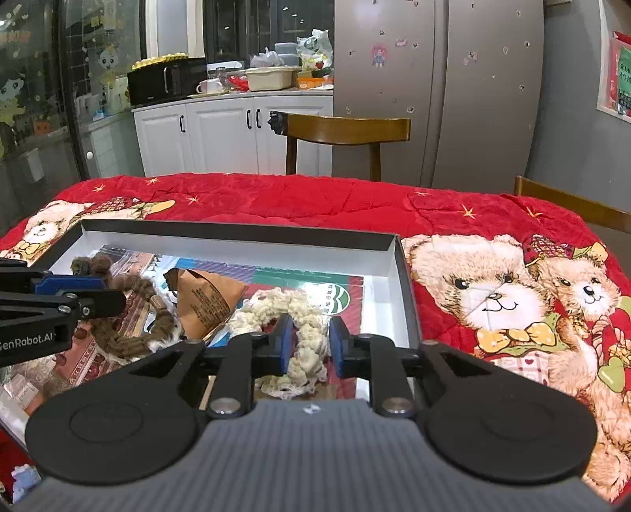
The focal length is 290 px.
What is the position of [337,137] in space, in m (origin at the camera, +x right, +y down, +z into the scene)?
(0.082, -0.364, 0.896)

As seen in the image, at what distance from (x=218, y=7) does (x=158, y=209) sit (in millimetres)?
2160

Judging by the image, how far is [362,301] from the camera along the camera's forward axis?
8.02 inches

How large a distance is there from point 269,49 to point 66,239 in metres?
1.916

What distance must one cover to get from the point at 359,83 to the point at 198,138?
105.8 cm

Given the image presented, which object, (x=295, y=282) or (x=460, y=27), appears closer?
(x=295, y=282)

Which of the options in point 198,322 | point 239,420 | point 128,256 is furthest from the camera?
point 128,256

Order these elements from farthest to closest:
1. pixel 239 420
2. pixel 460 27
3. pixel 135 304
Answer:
pixel 460 27 → pixel 135 304 → pixel 239 420

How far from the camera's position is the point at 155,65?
1351 millimetres

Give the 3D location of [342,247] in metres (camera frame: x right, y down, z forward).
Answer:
(0.023, -0.002, 0.227)

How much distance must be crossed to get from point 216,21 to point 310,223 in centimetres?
222.2

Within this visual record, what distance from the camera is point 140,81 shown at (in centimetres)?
142.7

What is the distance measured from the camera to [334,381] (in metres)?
0.154

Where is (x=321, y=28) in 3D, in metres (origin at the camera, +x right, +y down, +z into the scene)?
(0.058, -1.444, 1.516)

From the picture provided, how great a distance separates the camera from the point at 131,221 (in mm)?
243

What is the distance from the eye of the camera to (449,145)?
1.093m

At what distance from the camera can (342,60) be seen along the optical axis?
979 millimetres

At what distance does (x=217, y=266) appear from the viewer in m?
0.235

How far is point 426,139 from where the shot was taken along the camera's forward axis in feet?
3.631

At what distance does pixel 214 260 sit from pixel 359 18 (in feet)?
3.696

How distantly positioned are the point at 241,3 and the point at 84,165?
5.071 feet

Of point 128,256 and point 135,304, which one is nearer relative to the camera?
point 135,304

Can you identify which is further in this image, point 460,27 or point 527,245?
point 460,27
